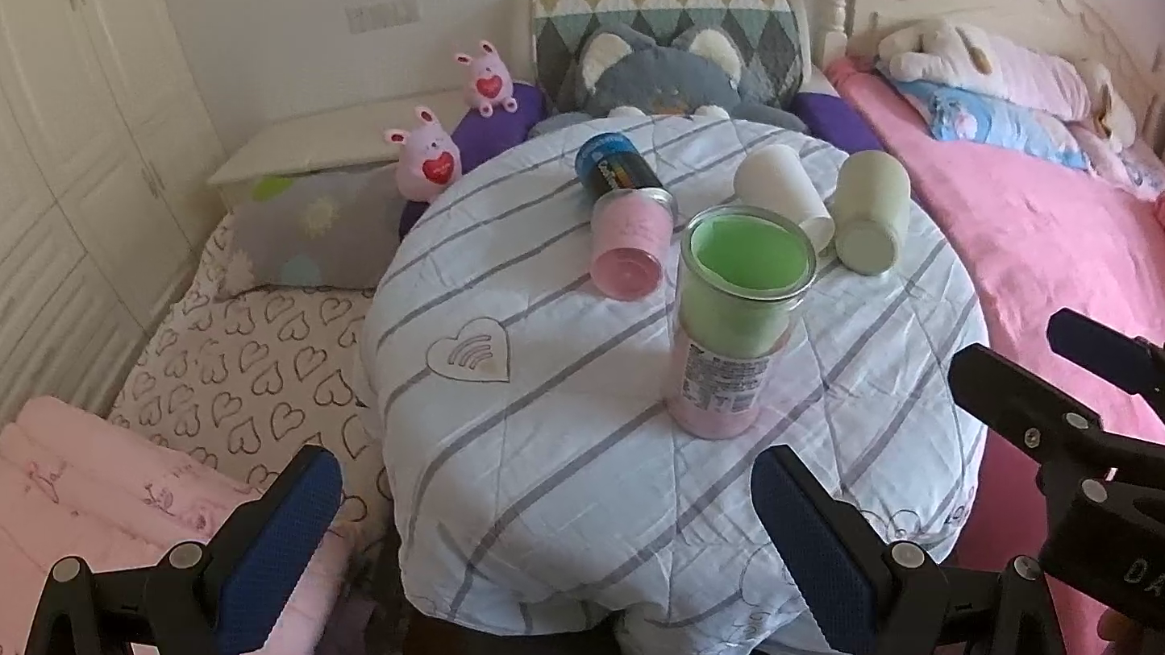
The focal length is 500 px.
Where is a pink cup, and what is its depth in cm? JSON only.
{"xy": [632, 225], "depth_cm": 36.4}
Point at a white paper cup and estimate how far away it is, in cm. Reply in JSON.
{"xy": [771, 178], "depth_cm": 38.6}
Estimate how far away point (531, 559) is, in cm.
27.7
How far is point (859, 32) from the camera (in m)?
1.010
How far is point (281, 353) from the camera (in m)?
1.005
